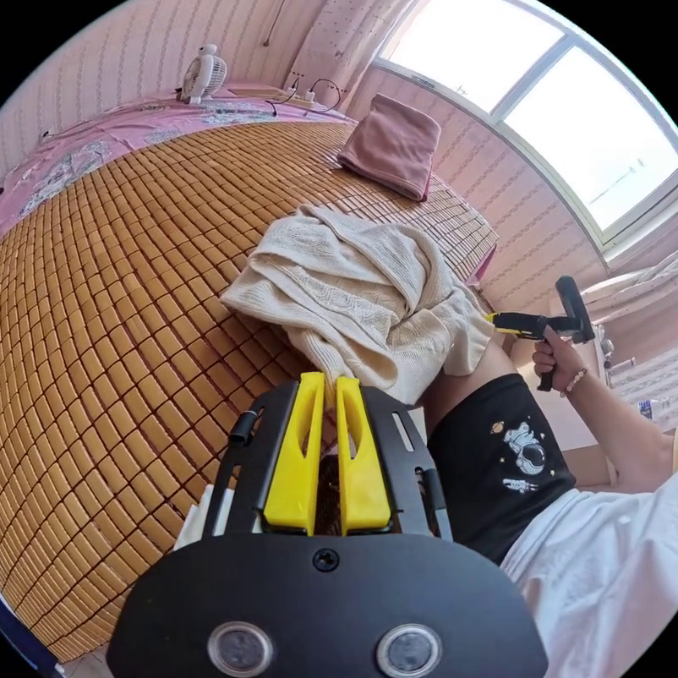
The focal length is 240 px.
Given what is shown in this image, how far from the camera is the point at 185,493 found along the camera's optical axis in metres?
0.156

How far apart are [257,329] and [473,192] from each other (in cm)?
147.2

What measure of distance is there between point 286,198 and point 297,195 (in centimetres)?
2.8

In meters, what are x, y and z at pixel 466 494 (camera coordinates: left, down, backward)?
(-0.146, 0.169, -0.207)

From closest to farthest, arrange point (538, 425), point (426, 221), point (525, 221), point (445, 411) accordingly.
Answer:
point (538, 425) → point (445, 411) → point (426, 221) → point (525, 221)

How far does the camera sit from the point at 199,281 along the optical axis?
263 millimetres

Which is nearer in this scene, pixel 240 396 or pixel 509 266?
pixel 240 396

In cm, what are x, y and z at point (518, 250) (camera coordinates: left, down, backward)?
(-102.2, -54.3, -111.1)

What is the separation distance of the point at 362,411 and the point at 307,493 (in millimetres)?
42

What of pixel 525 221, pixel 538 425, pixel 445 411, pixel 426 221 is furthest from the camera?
pixel 525 221

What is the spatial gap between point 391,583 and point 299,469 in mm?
44

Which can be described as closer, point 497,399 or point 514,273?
point 497,399

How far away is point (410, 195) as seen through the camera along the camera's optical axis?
1.784 feet

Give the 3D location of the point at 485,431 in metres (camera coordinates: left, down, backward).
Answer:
(-0.176, 0.104, -0.238)

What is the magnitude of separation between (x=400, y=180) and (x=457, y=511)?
655 mm

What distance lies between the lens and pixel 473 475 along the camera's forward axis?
0.215 m

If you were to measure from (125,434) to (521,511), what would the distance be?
0.401m

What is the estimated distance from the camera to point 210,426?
193 mm

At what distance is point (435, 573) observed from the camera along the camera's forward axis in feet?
0.113

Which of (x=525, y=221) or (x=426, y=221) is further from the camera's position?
(x=525, y=221)

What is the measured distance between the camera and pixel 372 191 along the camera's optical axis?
20.25 inches

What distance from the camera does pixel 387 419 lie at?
0.293 ft

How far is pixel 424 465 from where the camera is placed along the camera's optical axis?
0.070 meters
